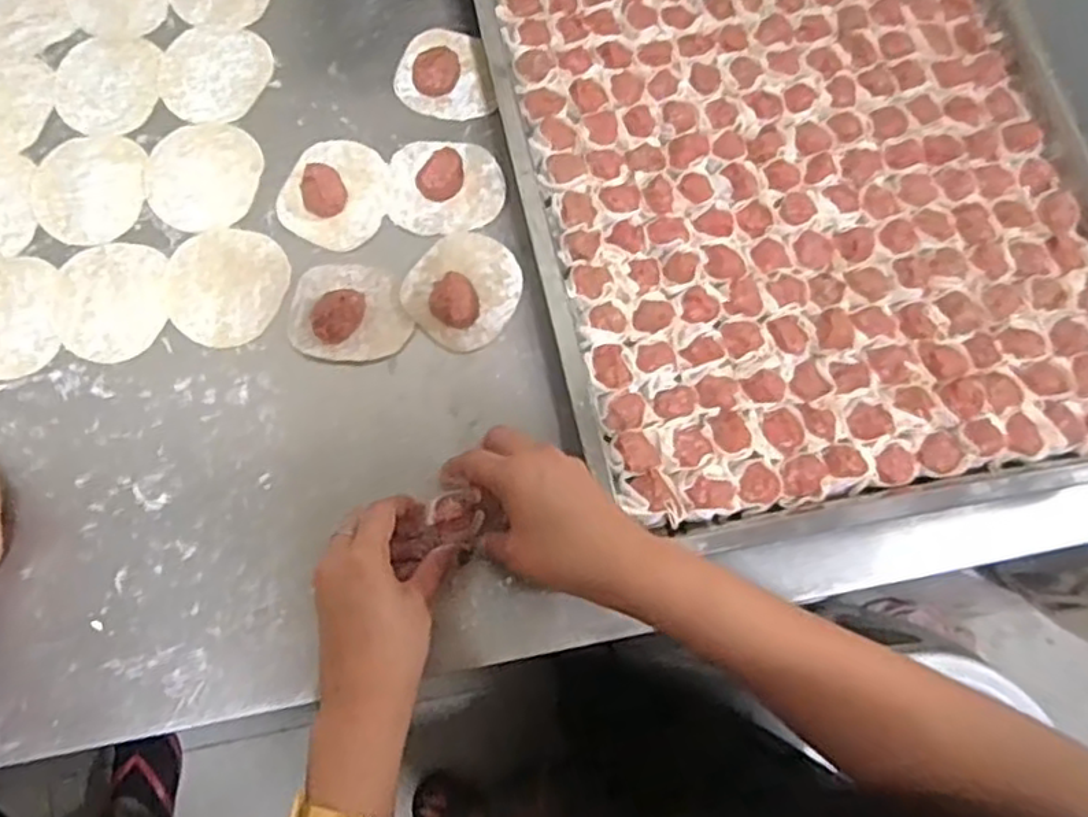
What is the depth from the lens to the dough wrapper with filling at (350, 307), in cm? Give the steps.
Edges: (288, 327), (414, 328)
Actual span across the line of sight ≈ 8.5 cm
Span in the image = √((414 − 288)² + (328 − 327)²) = 126 px
Focal length ≈ 820 px
Distance from the camera = focal length × actual span ÷ span in the image = 820 × 8.5 ÷ 126 = 55.3 cm
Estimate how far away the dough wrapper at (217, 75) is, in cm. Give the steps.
Edges: (160, 74), (273, 74)
Actual span across the line of sight ≈ 8.6 cm
Span in the image = 273 − 160 = 113 px
Distance from the camera = focal length × actual span ÷ span in the image = 820 × 8.6 ÷ 113 = 62.4 cm
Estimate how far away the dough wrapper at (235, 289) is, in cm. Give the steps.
Edges: (167, 285), (290, 285)
Actual span across the line of sight ≈ 8.6 cm
Span in the image = 290 − 167 = 123 px
Distance from the camera = focal length × actual span ÷ span in the image = 820 × 8.6 ÷ 123 = 57.3 cm
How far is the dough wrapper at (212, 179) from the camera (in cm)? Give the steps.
Edges: (144, 180), (261, 179)
Actual span across the line of sight ≈ 8.5 cm
Span in the image = √((261 − 144)² + (180 − 179)²) = 117 px
Distance from the camera = focal length × actual span ÷ span in the image = 820 × 8.5 ÷ 117 = 59.6 cm
